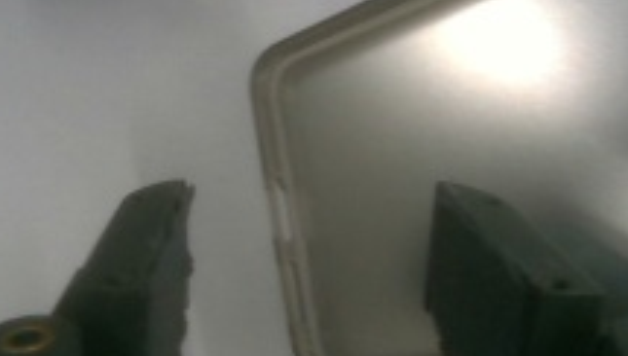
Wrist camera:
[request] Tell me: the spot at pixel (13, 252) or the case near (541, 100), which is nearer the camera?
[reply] the case near (541, 100)
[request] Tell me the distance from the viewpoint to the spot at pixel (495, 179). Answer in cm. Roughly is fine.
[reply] approximately 12 centimeters
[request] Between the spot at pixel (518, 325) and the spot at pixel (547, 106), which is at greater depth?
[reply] the spot at pixel (547, 106)
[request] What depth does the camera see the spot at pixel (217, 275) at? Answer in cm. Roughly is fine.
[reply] approximately 20 centimeters
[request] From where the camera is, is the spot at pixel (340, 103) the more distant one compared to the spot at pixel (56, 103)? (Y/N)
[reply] N
